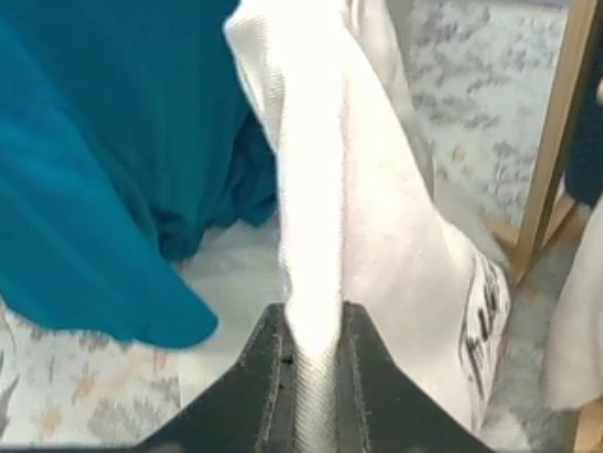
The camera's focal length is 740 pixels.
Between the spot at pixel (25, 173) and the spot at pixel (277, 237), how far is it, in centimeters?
31.3 centimeters
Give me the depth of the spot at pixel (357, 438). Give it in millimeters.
81 millimeters
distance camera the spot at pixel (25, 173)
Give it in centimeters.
32.5 centimeters
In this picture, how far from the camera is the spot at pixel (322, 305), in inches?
4.8 inches
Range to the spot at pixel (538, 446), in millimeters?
517 millimeters
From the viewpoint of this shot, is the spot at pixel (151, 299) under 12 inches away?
No
